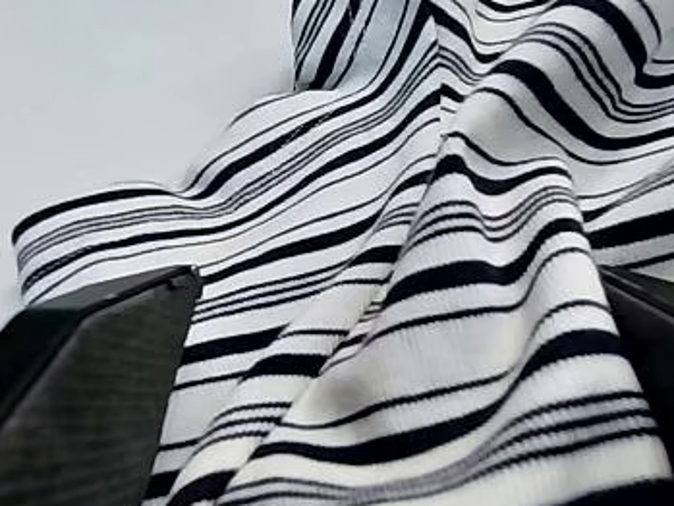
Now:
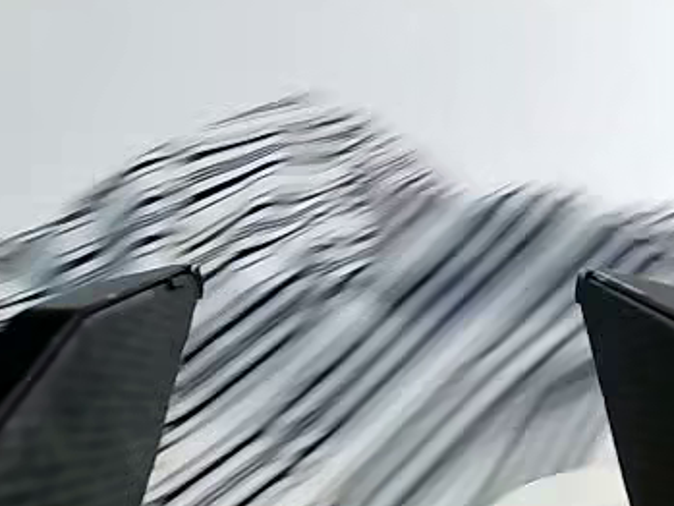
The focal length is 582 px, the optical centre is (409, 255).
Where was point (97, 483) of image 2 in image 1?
on the gripper
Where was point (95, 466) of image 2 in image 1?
on the gripper
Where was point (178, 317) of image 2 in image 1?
on the gripper
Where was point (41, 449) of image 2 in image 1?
on the gripper
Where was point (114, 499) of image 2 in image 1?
on the gripper
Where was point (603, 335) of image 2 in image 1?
on the gripper
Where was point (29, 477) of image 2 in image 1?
on the gripper
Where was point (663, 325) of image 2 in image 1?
on the gripper
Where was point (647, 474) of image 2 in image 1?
on the gripper
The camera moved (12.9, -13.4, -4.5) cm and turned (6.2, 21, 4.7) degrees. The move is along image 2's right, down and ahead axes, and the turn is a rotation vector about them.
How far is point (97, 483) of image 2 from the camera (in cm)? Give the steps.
Match in image 1: it moves with the camera, so can't triangulate
Depth ≈ 6.9 cm
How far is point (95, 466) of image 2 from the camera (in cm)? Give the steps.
Match in image 1: it moves with the camera, so can't triangulate
Depth ≈ 6.9 cm
